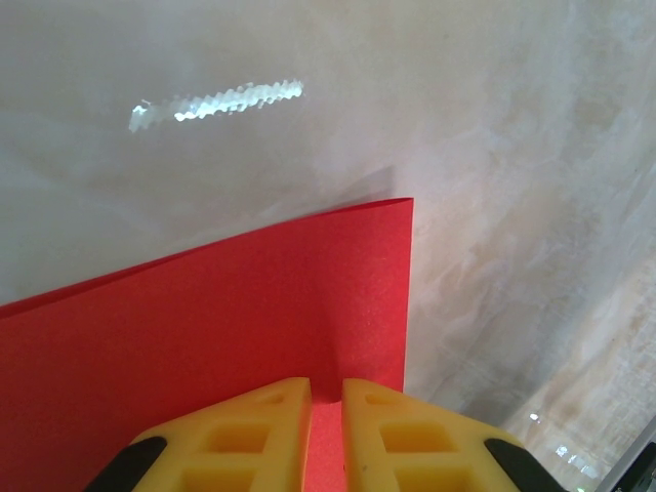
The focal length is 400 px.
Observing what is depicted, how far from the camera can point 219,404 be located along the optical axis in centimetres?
7.6

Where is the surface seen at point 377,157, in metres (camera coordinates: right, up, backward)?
(0.012, 0.019, -0.083)

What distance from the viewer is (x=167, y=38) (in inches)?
2.15

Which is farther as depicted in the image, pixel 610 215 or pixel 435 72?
pixel 610 215

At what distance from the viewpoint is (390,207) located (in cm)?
8.7

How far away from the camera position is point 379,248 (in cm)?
9.2

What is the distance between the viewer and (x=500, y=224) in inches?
4.63

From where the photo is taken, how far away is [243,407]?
74 mm

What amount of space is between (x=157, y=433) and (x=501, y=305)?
0.364ft

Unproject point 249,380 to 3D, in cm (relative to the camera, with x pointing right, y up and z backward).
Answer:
(-1.5, -2.7, -8.3)

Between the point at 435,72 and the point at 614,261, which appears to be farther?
the point at 614,261

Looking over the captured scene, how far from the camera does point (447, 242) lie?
0.11m

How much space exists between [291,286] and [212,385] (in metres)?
0.03

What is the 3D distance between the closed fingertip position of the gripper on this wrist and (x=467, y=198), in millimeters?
61

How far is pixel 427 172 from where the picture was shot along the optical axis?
0.09m

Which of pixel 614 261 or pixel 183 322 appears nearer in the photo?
pixel 183 322

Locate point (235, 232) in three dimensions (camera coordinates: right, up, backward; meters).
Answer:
(-0.015, 0.003, -0.070)

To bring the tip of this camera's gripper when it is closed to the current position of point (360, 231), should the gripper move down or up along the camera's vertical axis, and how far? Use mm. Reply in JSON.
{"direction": "up", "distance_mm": 38}

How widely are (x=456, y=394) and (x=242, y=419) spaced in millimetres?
91

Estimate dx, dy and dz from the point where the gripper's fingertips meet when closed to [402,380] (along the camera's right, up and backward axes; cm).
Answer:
(2.2, -0.3, -1.9)

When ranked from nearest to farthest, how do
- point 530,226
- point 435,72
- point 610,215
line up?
point 435,72
point 530,226
point 610,215

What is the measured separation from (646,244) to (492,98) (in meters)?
0.16

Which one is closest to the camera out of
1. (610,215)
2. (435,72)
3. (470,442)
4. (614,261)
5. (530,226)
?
(470,442)

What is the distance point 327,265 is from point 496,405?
115 mm

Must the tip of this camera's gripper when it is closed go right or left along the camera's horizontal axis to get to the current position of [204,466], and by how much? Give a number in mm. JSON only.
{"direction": "left", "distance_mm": 18}

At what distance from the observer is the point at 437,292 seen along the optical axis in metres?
0.11

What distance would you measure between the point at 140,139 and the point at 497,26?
8.2 cm
